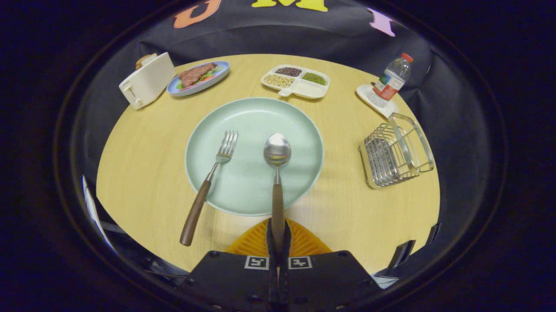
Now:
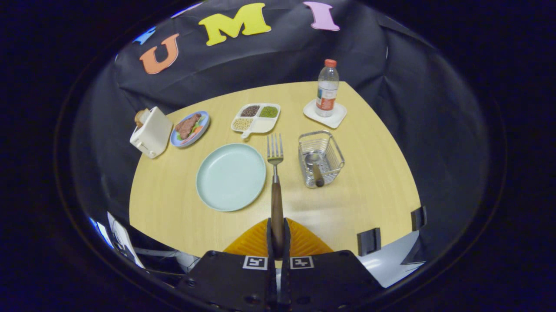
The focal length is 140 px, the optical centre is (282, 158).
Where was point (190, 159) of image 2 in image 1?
[187, 111]
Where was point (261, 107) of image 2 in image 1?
[304, 71]
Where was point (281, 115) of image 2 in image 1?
[330, 87]
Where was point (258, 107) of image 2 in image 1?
[299, 71]
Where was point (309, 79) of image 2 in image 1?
[354, 66]
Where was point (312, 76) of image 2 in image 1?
[357, 66]
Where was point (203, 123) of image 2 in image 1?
[218, 73]
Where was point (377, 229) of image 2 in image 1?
[411, 242]
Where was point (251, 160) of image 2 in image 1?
[293, 126]
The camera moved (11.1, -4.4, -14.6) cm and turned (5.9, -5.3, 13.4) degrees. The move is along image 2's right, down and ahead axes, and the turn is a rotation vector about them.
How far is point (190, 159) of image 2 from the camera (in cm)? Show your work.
In image 1: (187, 111)
Lens distortion: too large to triangulate
Depth by eye ~ 42.0 cm
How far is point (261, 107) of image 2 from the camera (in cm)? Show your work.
In image 1: (304, 71)
Lens distortion: too large to triangulate
Depth by eye ~ 50.0 cm
